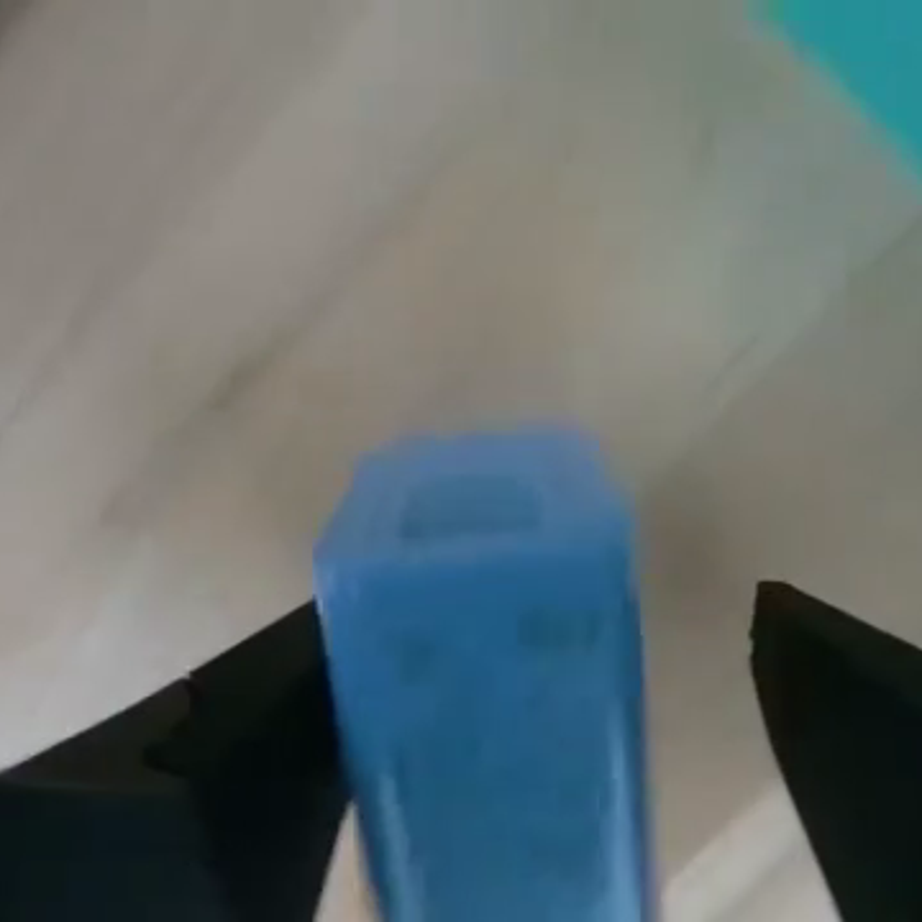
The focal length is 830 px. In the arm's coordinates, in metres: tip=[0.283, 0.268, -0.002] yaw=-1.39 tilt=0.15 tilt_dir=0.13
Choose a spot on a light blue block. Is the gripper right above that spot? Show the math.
Light blue block: at (472, 549)
Spot straight below the gripper: (561, 613)
Error right in the picture ~ -0.011 m
Error up in the picture ~ 0.020 m
Picture right, in the arm's axes = (cos(yaw), sin(yaw)) = (cos(-1.39), sin(-1.39)) = (0.180, -0.984)
Picture up, in the arm's axes = (-sin(yaw), cos(yaw)) = (0.984, 0.180)
Move = error right * picture right + error up * picture up = -0.011 * (0.180, -0.984) + 0.020 * (0.984, 0.180) = (0.018, 0.014) m
New position = tip + move = (0.283, 0.268) + (0.018, 0.014) = (0.301, 0.282) m
Distance to move = sqrt(0.018**2 + 0.014**2) = 0.023 m
Lined up (within 0.02 m)? 0.023 >= 0.02, so no
